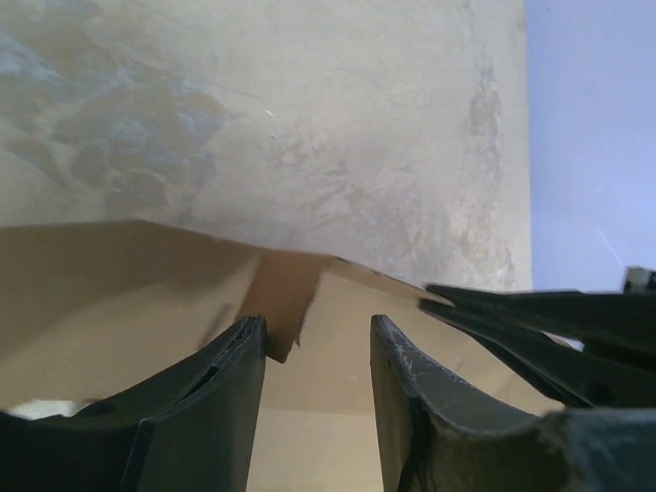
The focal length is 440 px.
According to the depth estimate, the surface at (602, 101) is 54 cm from the camera.
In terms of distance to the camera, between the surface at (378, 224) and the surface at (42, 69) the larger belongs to the surface at (378, 224).
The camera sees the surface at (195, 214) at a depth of 22 cm.
